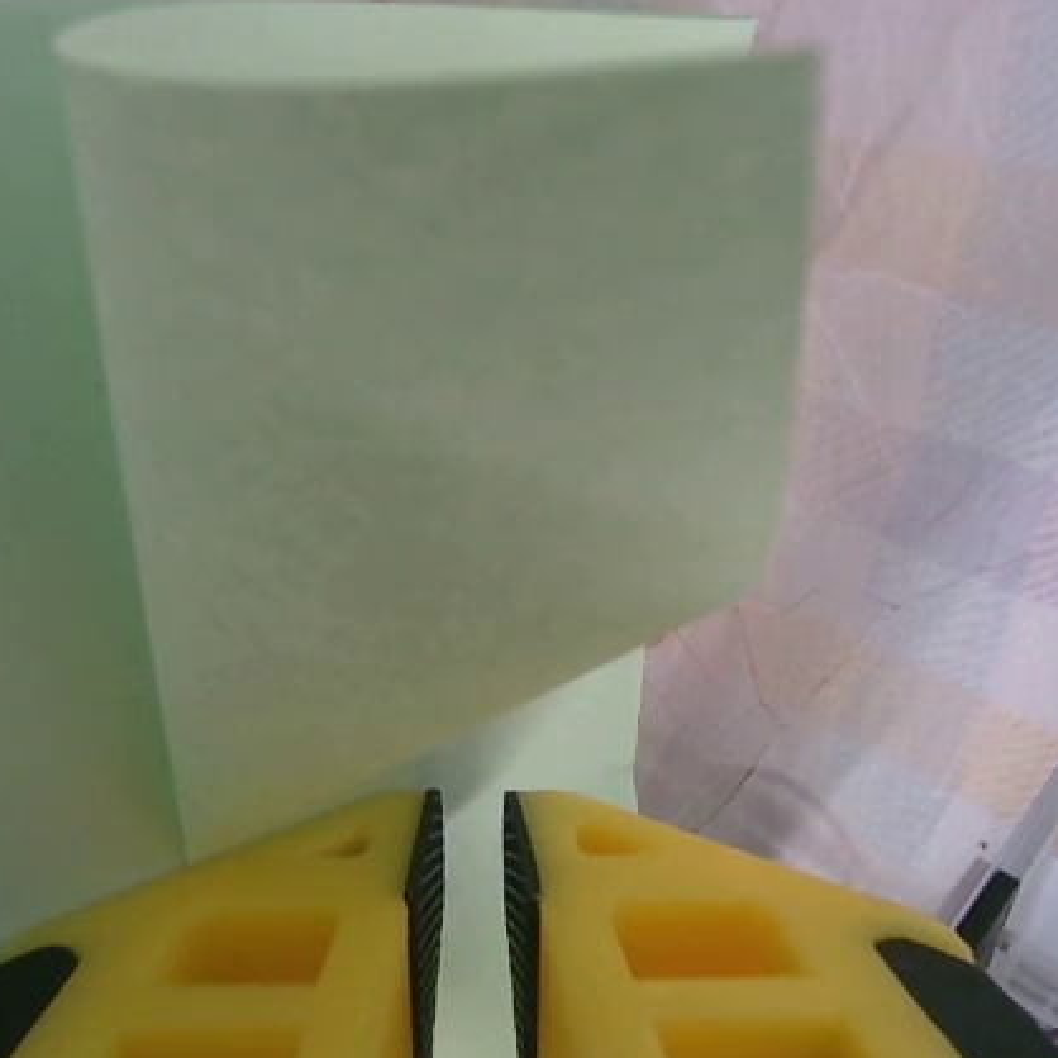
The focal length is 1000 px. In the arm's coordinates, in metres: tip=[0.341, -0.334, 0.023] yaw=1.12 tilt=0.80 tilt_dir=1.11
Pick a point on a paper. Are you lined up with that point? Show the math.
Paper: at (451, 272)
Going straight down, the gripper lands at: (438, 817)
Gap right in the picture ~ 0.001 m
Gap up in the picture ~ 0.054 m
Picture right, in the arm's axes = (cos(yaw), sin(yaw)) = (cos(1.12), sin(1.12)) = (0.436, 0.900)
Picture up, in the arm's axes = (-sin(yaw), cos(yaw)) = (-0.900, 0.436)
Move = gap right * picture right + gap up * picture up = 0.001 * (0.436, 0.900) + 0.054 * (-0.900, 0.436) = (-0.048, 0.024) m
Goal = tip + move = (0.341, -0.334) + (-0.048, 0.024) = (0.293, -0.310) m
Distance to move = sqrt((-0.048)**2 + 0.024**2) = 0.054 m
Lined up (within 0.02 m)? 0.054 >= 0.02, so no
